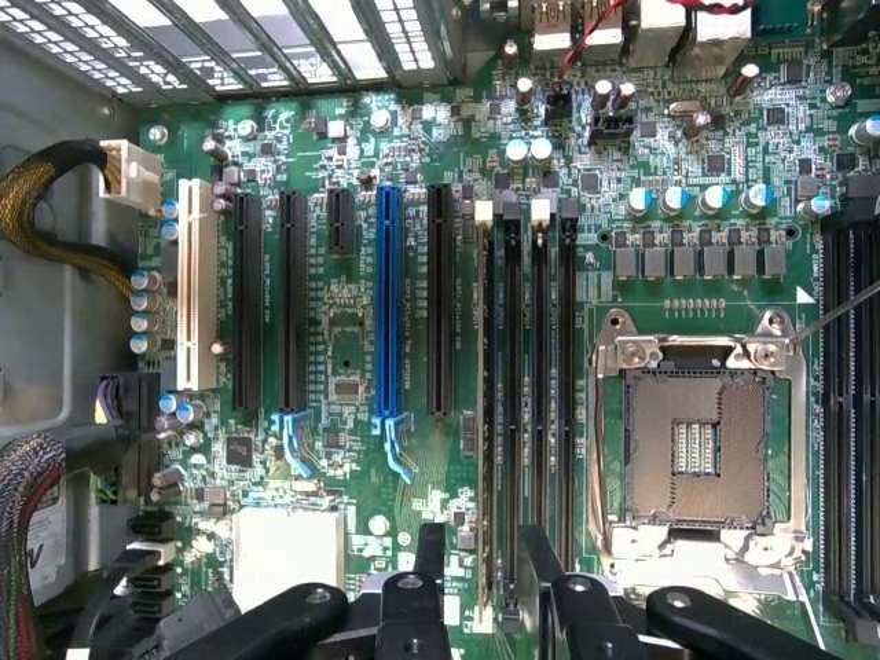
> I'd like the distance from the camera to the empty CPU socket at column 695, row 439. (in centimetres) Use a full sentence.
Seen from the camera, the empty CPU socket at column 695, row 439 lies at a depth of 20.1 centimetres.
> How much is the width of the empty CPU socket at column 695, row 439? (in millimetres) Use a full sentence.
To fit around the empty CPU socket at column 695, row 439, the fingers should spread 49 millimetres.
